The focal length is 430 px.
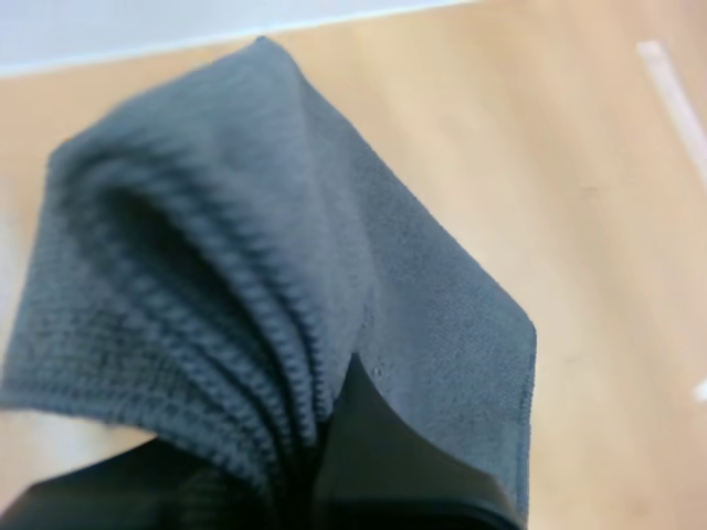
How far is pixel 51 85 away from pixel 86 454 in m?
0.158

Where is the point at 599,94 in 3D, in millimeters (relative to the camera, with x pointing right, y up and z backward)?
(167, 117, -298)

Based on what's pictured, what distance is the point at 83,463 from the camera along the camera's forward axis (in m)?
0.168

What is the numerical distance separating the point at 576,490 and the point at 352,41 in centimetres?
27.9

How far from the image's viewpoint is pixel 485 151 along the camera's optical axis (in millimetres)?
257

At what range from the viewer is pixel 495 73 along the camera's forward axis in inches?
10.68

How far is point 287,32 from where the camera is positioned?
0.753 ft

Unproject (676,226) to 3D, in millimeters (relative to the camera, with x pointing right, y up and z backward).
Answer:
(221, 25, -297)

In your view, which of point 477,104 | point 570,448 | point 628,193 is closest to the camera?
point 570,448

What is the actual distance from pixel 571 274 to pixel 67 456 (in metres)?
0.269

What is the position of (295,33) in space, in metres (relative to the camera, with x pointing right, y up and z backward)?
(-0.035, 0.124, -0.231)

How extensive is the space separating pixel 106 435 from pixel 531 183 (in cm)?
25.6

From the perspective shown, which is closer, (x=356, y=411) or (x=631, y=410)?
(x=356, y=411)

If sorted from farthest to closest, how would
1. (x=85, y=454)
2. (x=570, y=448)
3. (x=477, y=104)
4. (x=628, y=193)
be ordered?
1. (x=628, y=193)
2. (x=477, y=104)
3. (x=570, y=448)
4. (x=85, y=454)

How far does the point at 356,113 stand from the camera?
0.234 meters

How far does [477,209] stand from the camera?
0.247 m

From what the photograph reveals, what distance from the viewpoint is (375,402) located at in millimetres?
83

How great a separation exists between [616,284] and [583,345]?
0.162ft

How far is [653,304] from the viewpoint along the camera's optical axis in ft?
0.908

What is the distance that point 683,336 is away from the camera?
280 millimetres

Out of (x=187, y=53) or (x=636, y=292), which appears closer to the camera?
(x=187, y=53)

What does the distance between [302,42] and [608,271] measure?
229 mm

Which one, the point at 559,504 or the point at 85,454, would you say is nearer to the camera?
the point at 85,454
